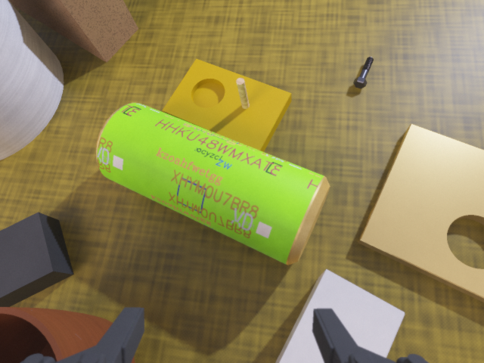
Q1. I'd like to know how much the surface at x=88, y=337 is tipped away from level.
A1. 87°

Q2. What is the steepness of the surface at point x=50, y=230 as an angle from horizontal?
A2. 90°

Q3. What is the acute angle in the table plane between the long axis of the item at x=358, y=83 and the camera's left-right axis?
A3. 64°

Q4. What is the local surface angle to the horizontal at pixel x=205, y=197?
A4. 37°

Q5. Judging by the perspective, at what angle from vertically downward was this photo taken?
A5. 22°

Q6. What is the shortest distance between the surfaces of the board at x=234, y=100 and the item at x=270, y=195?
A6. 0.01 meters

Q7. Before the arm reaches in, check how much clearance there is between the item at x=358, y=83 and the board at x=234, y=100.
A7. 0.04 meters

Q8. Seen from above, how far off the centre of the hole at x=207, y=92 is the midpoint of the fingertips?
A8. 0.15 meters

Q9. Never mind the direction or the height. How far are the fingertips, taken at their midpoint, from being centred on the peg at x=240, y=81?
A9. 0.14 meters

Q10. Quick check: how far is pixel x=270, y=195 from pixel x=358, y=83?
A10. 0.12 meters

